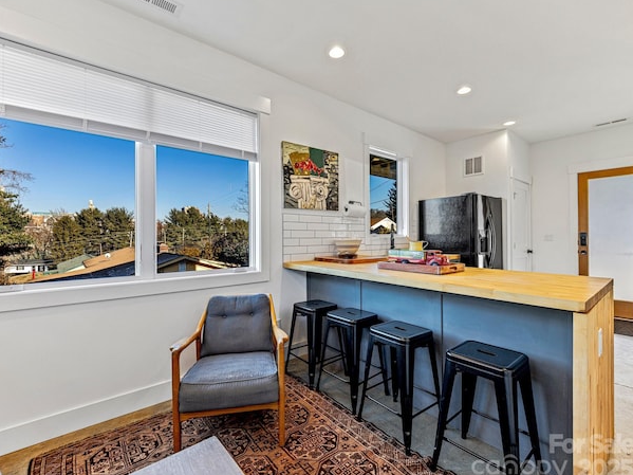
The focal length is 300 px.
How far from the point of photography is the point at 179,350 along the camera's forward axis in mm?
1786

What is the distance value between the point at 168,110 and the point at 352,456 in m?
2.71

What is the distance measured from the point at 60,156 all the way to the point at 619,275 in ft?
21.8

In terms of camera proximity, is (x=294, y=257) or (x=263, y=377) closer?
(x=263, y=377)

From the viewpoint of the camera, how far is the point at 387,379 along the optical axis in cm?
234

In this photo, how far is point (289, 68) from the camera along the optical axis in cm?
290

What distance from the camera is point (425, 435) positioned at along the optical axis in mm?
1876

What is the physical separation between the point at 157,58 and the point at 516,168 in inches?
191

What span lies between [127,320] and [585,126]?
239 inches

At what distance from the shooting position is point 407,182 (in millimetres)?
4431

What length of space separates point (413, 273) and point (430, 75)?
213 centimetres

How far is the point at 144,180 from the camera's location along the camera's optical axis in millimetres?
2307

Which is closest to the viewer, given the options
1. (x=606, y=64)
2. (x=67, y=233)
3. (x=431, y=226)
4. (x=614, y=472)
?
(x=614, y=472)

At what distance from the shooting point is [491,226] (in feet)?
13.7

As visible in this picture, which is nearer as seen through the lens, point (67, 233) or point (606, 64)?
point (67, 233)

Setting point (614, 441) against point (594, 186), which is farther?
point (594, 186)

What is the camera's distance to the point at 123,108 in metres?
2.20

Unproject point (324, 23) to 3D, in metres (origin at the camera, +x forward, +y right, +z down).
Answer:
(2.29, 0.06, -1.59)

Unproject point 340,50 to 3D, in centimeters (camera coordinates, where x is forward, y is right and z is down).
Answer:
(260, 21, -158)

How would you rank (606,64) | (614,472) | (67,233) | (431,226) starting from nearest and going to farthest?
1. (614,472)
2. (67,233)
3. (606,64)
4. (431,226)

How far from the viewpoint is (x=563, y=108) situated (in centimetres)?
374

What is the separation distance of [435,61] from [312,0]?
4.30 ft

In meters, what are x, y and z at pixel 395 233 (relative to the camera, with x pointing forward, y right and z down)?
(4.34, 1.14, -0.06)
